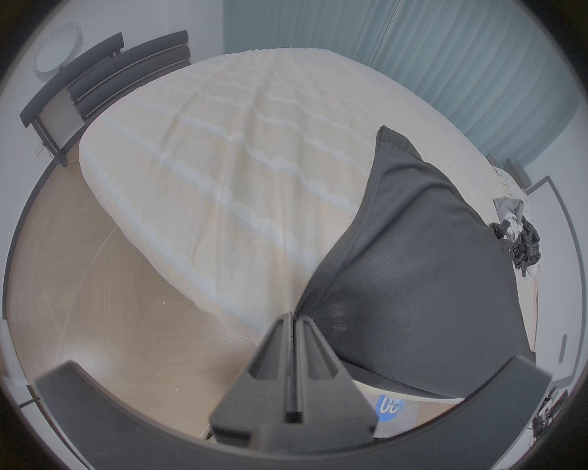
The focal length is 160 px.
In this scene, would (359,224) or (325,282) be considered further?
(359,224)

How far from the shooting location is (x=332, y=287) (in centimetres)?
13.7

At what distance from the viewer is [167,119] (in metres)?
0.175

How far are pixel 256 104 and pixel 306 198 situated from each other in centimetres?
19.9

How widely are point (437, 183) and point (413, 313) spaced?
214 mm

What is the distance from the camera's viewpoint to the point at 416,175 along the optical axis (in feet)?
0.689

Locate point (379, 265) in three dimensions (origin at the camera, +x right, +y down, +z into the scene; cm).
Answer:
(8.7, 3.1, 15.2)

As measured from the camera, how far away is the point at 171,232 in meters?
0.132

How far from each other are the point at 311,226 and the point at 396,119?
432mm

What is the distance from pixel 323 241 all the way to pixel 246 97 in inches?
11.12

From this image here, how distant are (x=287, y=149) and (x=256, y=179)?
2.46 inches

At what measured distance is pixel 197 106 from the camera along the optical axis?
0.641 ft

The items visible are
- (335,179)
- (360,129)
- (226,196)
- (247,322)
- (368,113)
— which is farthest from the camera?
(368,113)

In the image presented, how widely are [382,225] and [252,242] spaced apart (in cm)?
13.6

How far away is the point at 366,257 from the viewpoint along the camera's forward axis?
152 millimetres

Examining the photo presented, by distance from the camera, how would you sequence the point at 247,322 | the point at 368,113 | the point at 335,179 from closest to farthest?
the point at 247,322, the point at 335,179, the point at 368,113

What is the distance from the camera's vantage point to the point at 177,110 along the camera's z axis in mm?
187

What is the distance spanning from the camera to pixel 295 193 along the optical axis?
0.165m

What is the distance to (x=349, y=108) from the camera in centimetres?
27.9

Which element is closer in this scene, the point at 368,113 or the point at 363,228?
the point at 363,228

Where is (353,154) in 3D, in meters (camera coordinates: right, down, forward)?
(0.088, -0.119, 0.214)

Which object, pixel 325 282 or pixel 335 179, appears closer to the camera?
pixel 325 282

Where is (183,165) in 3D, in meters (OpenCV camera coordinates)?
(-0.127, -0.080, 0.154)
